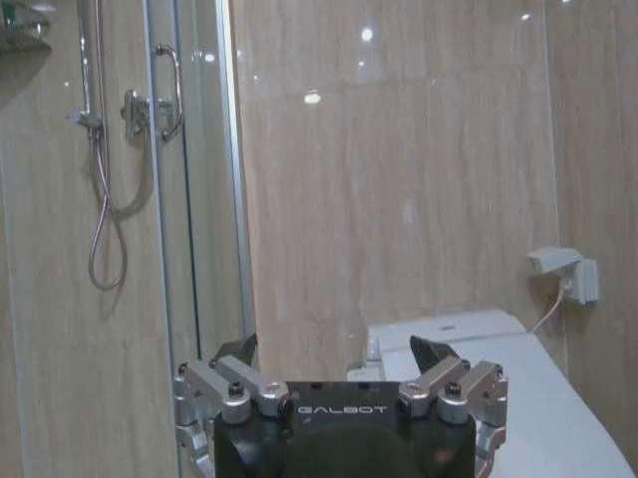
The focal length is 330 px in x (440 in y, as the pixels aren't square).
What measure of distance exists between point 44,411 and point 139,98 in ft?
2.80

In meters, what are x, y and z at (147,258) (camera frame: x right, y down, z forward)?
(-0.580, 0.025, 1.073)

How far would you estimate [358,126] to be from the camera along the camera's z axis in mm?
1089

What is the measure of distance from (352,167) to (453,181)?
0.34 m

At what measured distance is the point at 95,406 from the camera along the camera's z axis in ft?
3.53

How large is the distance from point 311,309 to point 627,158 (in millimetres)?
927

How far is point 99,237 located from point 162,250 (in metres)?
0.63

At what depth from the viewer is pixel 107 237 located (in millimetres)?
1082

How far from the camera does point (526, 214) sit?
1.03m

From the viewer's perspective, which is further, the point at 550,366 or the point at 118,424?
the point at 118,424

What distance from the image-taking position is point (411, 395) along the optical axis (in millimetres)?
118

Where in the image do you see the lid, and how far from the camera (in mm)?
(518, 388), 601 mm

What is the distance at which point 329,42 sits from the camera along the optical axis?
110.3 cm

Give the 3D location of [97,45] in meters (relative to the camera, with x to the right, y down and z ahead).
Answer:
(-0.748, -0.512, 1.067)

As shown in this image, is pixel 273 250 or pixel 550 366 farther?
pixel 273 250

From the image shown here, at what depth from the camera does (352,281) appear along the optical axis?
1065 millimetres

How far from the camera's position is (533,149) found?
1.04m
